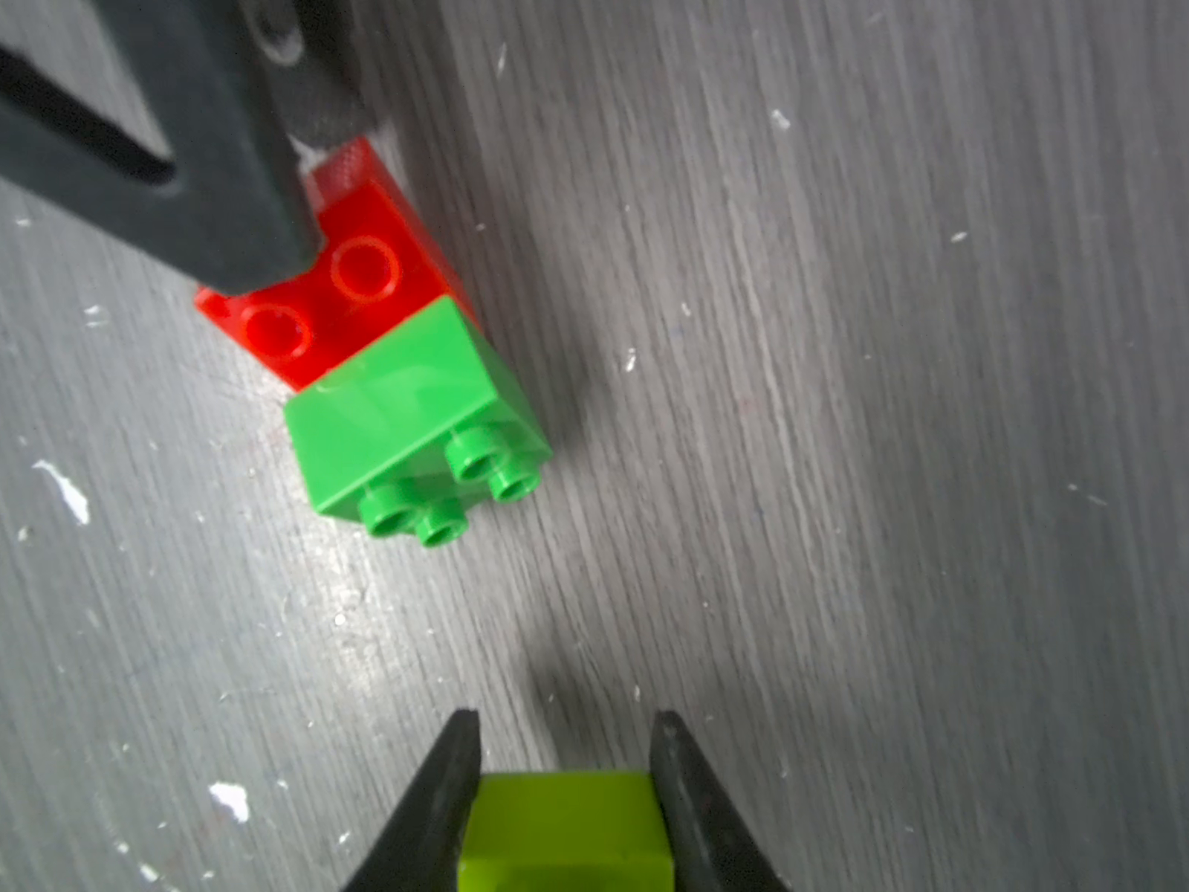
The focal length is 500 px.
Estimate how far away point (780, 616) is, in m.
0.11
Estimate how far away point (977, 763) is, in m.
0.11
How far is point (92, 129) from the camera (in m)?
0.06
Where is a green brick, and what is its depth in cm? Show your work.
Position in the image: (418, 438)
Edge pixels: (356, 354), (466, 525)
Span in the image = sqrt((466 - 356)^2 + (525 - 354)^2) = 203 px
Physical span ≈ 3.1 cm
Depth = focal length * physical span / span in the image = 500 * 3.1 / 203 = 7.6 cm
